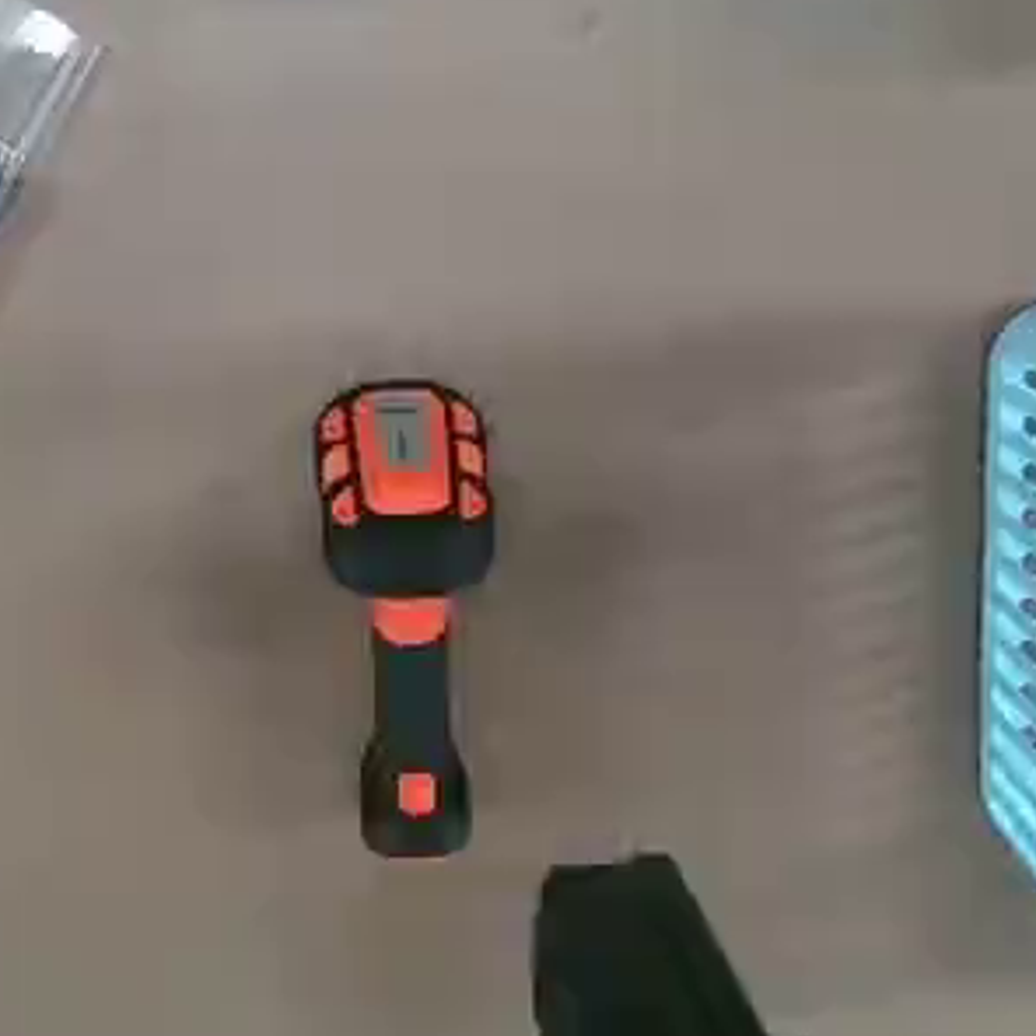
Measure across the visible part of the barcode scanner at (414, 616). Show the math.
Physical span ≈ 20.2 cm
Endpoints: (395, 384), (434, 855)
Apparent span = sqrt((434 - 395)^2 + (855 - 384)^2) = 473 px
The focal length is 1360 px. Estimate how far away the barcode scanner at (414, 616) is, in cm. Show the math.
Distance = focal length * physical span / apparent span = 1360 * 20.2 / 473 = 58.1 cm
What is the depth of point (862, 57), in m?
0.567
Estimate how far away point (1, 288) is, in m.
0.587
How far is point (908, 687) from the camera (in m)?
0.638
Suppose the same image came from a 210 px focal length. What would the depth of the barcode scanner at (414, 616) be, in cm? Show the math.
Distance = focal length * physical span / apparent span = 210 * 20.2 / 473 = 9.0 cm
